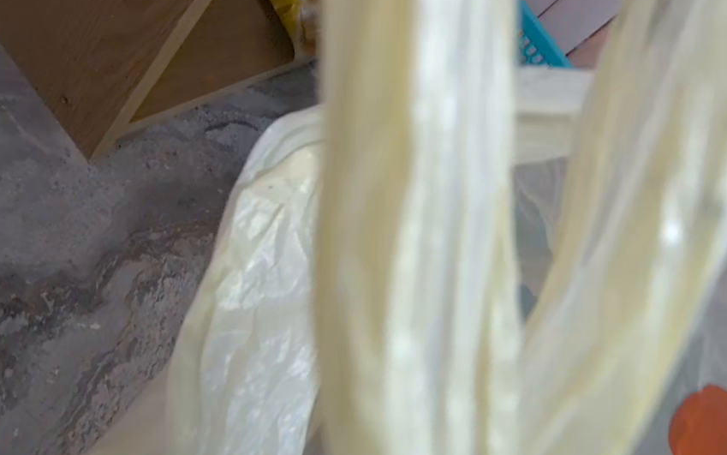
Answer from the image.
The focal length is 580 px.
Input: How do the spot at x=156, y=14 and the spot at x=94, y=215 compare, which is closer to the camera?
Output: the spot at x=156, y=14
Input: In this picture, how far from the camera is the spot at x=37, y=44? A rough figure will do.
Output: 0.32 m
Input: The spot at x=59, y=316 is it farther from camera than the spot at x=193, y=10?
Output: yes
Input: Give me the depth of the spot at x=10, y=0. A rough figure will do.
Output: 0.31 m
